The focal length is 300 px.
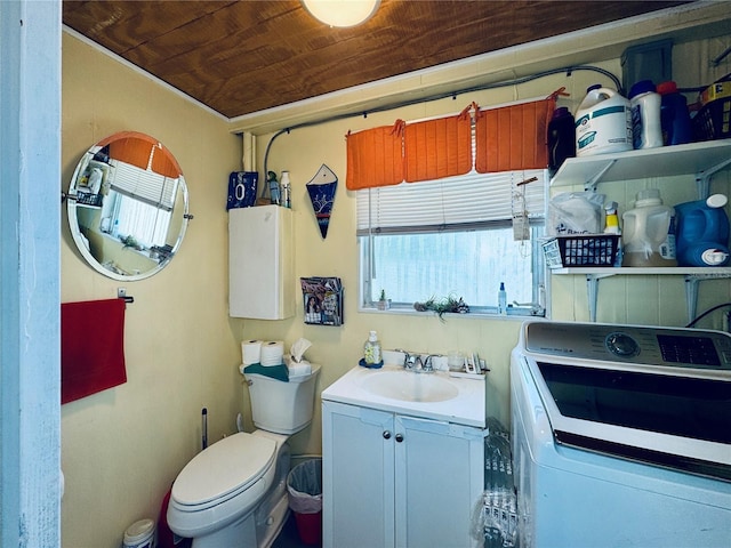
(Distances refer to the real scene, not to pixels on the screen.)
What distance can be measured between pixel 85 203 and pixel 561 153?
202 centimetres

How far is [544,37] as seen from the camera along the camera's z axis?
4.38ft

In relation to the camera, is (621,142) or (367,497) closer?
(621,142)

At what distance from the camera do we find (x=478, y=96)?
1.58 metres

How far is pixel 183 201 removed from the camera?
1705 millimetres

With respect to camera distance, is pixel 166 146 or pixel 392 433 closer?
pixel 392 433

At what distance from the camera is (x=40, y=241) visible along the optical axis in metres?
0.36

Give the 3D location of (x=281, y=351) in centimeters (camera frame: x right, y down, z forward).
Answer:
(-51, 47, 185)

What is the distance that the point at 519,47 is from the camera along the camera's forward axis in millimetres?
1385

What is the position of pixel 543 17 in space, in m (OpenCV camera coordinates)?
(0.71, -1.03, 1.22)

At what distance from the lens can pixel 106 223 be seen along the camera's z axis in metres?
1.37

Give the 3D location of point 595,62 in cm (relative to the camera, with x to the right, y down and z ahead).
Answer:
(104, -96, 138)

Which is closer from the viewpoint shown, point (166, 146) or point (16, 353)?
point (16, 353)

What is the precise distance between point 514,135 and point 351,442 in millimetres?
1597

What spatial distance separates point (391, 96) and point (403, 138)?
0.22 m

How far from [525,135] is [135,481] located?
253cm

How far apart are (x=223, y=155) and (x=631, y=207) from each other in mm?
2240

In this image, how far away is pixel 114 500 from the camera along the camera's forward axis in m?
1.42

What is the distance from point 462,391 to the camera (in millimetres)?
1372

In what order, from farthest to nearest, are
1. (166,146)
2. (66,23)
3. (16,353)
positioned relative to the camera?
(166,146), (66,23), (16,353)

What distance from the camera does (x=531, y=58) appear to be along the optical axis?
1.37 metres

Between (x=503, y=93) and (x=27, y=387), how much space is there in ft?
6.28

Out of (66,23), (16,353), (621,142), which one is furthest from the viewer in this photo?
(66,23)
